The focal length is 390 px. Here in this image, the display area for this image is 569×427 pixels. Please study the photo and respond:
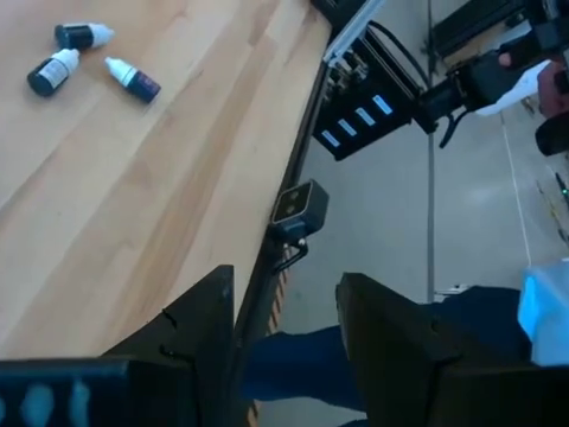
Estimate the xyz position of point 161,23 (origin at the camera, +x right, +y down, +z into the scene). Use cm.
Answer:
(-13.1, -20.3, 40.0)

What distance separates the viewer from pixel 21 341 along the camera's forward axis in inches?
8.75

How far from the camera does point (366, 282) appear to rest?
0.314 feet

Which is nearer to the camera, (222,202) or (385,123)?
(222,202)

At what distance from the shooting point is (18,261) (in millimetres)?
235

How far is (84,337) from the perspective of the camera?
24.8cm

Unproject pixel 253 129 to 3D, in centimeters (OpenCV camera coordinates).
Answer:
(-3.7, -9.7, 44.6)

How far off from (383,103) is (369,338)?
0.786m

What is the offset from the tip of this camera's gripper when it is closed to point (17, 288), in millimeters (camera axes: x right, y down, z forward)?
(-172, 28, 120)

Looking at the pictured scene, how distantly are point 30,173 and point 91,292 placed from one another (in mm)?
95

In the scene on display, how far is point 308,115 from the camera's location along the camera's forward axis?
543 mm

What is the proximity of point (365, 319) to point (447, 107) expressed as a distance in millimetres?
722

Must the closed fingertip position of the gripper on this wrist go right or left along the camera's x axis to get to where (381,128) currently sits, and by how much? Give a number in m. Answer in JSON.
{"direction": "right", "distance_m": 0.203}

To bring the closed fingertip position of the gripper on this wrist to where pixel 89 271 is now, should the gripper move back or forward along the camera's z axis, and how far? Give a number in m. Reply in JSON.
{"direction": "forward", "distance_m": 0.155}

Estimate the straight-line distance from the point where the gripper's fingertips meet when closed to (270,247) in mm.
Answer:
293

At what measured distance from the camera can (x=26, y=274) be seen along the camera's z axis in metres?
0.236

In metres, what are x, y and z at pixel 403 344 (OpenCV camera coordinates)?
(0.022, 0.024, 0.072)

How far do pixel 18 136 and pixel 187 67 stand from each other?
198mm

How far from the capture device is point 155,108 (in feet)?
1.168

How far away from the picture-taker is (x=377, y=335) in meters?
0.082

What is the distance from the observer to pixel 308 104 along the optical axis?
55.3cm

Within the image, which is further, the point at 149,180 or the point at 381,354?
the point at 149,180

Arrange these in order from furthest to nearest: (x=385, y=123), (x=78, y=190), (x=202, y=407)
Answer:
(x=385, y=123), (x=78, y=190), (x=202, y=407)

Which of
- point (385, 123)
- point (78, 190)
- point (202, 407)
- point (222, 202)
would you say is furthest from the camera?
point (385, 123)

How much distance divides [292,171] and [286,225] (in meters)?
0.100

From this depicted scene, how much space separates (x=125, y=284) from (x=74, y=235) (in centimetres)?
5.1

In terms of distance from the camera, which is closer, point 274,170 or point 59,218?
point 59,218
